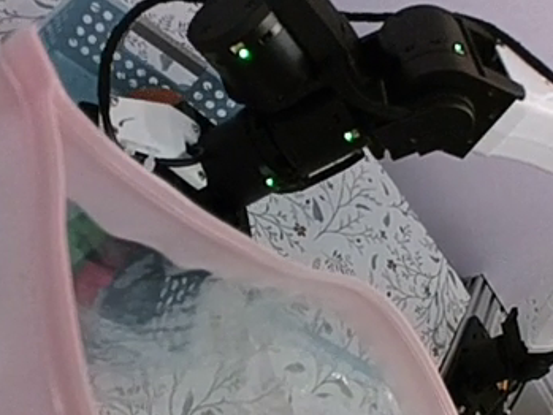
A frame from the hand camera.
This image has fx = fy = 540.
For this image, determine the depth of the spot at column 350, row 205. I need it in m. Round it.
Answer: The spot at column 350, row 205 sits about 0.71 m away.
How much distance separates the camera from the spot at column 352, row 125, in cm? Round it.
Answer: The camera is 31 cm from the spot at column 352, row 125.
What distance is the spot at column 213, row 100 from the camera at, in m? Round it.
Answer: Roughly 0.53 m from the viewpoint.
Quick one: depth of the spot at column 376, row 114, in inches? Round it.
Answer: Estimated at 11 in.
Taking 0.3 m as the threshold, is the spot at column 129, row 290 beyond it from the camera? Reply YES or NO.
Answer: YES.
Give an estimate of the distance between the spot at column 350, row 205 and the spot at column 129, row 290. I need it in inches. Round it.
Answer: Roughly 15 in in a straight line.
